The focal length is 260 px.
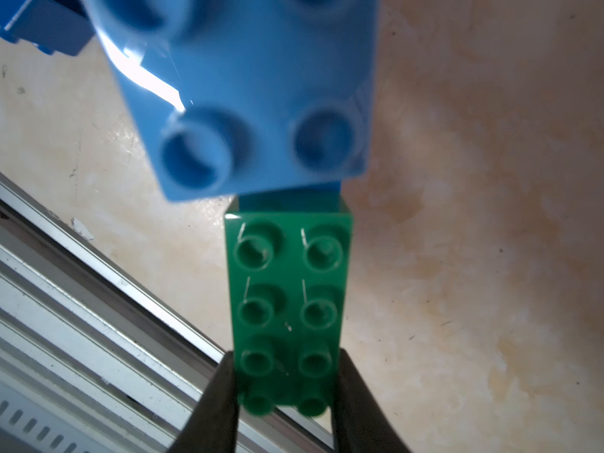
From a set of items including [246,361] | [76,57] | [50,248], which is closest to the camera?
[246,361]

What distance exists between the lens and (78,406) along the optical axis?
0.174 meters

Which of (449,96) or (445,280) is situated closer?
(449,96)

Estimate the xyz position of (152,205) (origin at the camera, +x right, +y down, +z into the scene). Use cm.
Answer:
(-8.4, -1.1, 13.8)

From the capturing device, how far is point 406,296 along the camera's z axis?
0.530 feet

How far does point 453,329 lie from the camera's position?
170 mm

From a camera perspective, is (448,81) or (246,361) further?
(448,81)

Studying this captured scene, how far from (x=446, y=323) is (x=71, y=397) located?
0.842 feet

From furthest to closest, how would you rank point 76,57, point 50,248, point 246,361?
point 50,248 > point 76,57 > point 246,361

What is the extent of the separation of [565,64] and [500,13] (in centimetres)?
4.0

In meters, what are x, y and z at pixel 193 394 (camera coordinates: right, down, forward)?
(-0.076, 0.109, 0.177)

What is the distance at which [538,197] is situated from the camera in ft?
0.484

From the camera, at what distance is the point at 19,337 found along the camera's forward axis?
0.158m

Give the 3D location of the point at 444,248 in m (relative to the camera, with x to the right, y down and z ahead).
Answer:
(0.080, 0.012, 0.154)

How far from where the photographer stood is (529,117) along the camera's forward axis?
13.6 cm

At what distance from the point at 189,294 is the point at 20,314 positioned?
0.365 ft

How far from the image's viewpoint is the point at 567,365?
18.1cm

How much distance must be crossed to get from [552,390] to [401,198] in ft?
0.548

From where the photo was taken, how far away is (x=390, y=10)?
11.9cm

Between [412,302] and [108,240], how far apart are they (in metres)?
0.183

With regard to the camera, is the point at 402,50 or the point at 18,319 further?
the point at 18,319

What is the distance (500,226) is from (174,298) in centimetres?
19.2

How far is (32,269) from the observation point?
14.6cm
